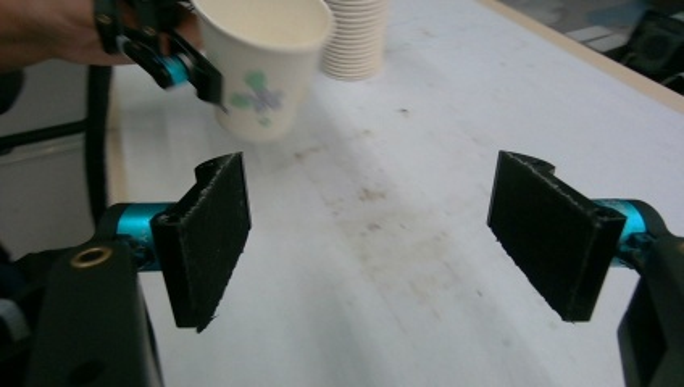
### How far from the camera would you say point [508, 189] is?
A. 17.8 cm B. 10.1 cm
B.

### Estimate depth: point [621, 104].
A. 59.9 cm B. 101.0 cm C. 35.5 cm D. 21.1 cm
C.

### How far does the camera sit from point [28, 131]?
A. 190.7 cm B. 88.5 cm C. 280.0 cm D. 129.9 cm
D.

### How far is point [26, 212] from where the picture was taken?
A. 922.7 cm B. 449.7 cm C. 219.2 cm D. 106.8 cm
D.

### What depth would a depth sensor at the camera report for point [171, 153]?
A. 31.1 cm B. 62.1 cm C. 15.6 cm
A.

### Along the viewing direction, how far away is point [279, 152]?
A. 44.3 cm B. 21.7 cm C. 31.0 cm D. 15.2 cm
C.

